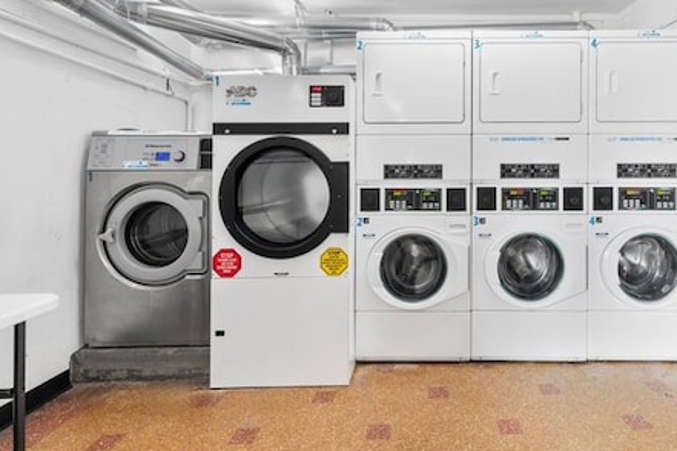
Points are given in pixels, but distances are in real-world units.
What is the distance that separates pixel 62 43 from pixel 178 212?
1.09 m

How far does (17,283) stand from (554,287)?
290 centimetres

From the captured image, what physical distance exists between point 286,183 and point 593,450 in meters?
1.95

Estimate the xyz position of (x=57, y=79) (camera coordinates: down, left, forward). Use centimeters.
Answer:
(-80, 149, 258)

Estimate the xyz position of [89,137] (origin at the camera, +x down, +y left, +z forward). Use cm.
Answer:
(-54, 147, 287)

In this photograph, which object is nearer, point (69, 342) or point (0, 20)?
point (0, 20)

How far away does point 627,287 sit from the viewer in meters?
2.81

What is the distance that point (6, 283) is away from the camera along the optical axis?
2.35 metres

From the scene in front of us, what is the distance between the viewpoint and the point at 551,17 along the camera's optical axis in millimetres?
3658

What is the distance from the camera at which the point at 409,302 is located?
283 cm

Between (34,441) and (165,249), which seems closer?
(34,441)

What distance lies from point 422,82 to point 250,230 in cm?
136

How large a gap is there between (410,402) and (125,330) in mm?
1688

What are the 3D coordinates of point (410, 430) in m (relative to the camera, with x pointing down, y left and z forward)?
(0.93, -0.34, 2.16)

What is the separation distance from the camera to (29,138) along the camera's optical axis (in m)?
2.43

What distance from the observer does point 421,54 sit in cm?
272

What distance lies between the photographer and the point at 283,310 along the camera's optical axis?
2.58 m

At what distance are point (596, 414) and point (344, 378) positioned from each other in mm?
1287

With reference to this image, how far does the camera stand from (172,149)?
280cm

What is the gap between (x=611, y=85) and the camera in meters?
2.62
